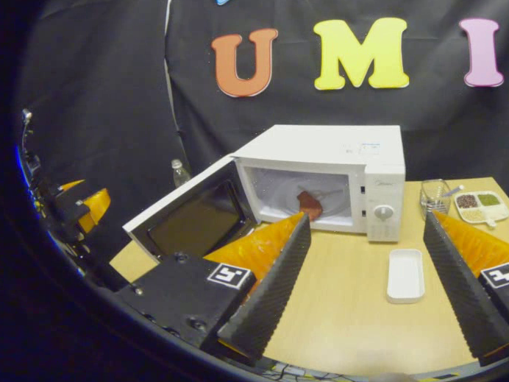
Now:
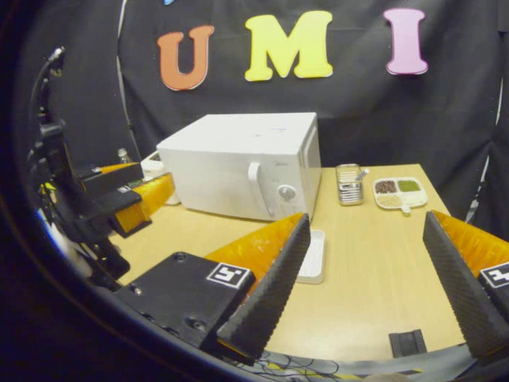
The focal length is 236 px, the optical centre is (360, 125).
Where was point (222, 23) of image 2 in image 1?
[286, 26]
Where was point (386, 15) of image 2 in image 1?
[462, 24]
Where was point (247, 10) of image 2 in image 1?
[315, 14]
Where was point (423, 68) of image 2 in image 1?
[499, 80]
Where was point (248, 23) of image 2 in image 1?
[316, 28]
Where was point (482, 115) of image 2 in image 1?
out of view
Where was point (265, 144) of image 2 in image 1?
[361, 161]
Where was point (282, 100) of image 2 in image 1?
[354, 110]
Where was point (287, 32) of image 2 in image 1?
[360, 39]
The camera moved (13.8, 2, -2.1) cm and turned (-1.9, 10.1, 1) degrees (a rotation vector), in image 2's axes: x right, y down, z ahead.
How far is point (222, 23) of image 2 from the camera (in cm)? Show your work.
Same point in image 1: (286, 26)
Lens distortion: too large to triangulate
Estimated depth ≈ 77.4 cm
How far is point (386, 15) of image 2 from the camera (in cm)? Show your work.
Same point in image 1: (462, 24)
Lens distortion: too large to triangulate
Estimated depth ≈ 82.7 cm
